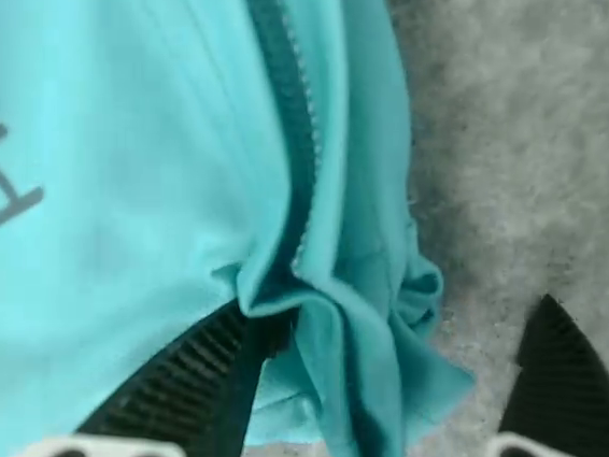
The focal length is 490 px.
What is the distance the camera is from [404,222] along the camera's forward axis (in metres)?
0.102

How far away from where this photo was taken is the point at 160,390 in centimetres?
9.1

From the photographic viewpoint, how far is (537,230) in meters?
0.107

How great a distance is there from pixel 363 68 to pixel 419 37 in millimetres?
12

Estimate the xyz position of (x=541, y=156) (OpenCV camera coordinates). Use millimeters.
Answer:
(48, -15, 99)

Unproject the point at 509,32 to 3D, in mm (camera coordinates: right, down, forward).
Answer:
(37, -35, 88)

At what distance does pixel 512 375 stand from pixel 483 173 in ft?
0.195

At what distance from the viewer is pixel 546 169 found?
100 mm

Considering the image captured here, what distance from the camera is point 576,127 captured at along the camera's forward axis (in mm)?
96

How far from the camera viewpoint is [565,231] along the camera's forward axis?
0.107 m

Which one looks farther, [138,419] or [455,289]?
[455,289]

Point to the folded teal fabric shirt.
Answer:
(136, 139)

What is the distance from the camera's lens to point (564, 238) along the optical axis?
108mm

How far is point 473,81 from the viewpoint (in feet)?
0.305

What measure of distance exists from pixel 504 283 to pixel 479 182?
0.027 metres

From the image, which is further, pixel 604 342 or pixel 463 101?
pixel 604 342
